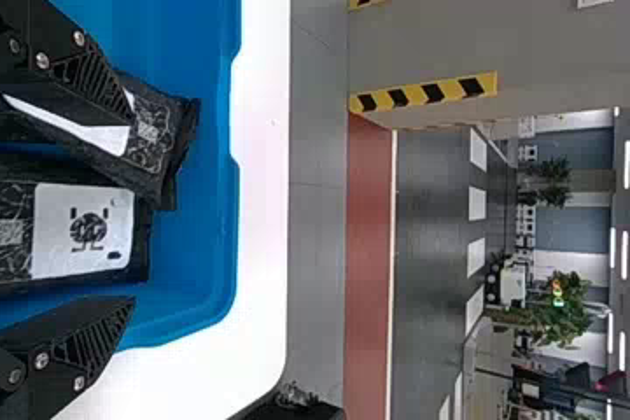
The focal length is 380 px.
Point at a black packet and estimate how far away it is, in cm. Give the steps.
Pixel: (51, 228)
Edges: (49, 288), (52, 160)
Apparent size = √((52 - 49)² + (288 - 160)²) = 128 px
Real size ≈ 7.8 cm
Depth = focal length · real size / apparent size = 380 · 7.8 / 128 = 23.2 cm
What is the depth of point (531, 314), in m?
7.210
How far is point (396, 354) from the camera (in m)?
3.271
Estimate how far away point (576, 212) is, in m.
10.868
